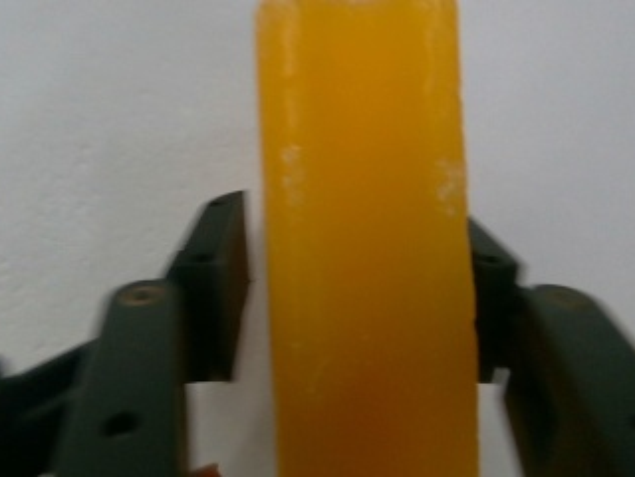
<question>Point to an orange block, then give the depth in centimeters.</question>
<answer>x=366, y=239, 7.5 centimetres</answer>
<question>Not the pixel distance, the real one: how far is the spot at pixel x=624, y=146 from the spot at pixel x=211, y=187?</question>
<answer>12.6 centimetres</answer>
